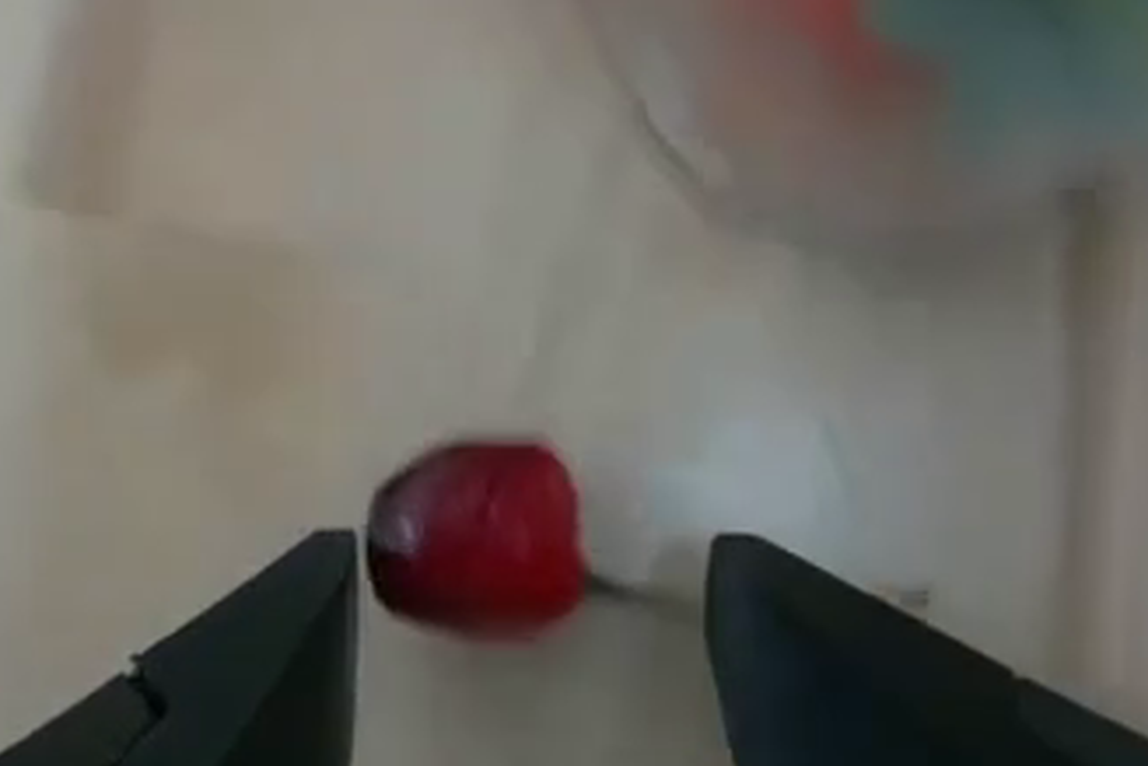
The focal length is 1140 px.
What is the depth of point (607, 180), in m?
0.13
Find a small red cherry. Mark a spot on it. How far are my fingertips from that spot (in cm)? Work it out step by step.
Where the fingertips would meet: pixel (538, 581), depth ≈ 11.0 cm
Small red cherry: pixel (477, 529), depth ≈ 10.1 cm
Forward = object depth − fingertip depth = 10.1 − 11.0 = -0.9 cm
Right of the fingertips ≈ -0.6 cm
Down from the fingertips ≈ -0.6 cm
Distance = √(forward² + right² + down²) = √((-0.9)² + (-0.6)² + (-0.6)²) = 1.2 cm
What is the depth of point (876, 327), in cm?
12.4
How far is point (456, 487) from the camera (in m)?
0.10
